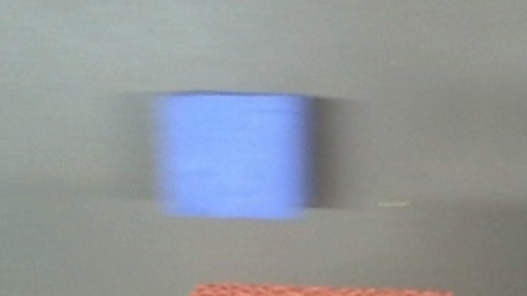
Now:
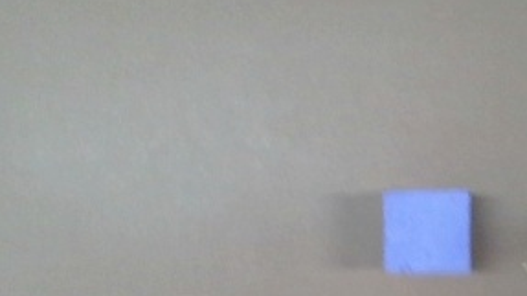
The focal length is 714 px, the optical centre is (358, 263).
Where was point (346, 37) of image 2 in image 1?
out of view
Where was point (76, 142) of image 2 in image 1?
out of view
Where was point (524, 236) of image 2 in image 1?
[394, 159]
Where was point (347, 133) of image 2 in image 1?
out of view
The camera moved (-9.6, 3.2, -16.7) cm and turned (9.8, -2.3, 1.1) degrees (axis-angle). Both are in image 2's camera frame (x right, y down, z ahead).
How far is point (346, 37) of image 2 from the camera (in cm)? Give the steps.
Same point in image 1: out of view, so can't triangulate
Depth ≈ 55.6 cm
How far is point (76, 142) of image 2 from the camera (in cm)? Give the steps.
Same point in image 1: out of view, so can't triangulate
Depth ≈ 57.8 cm
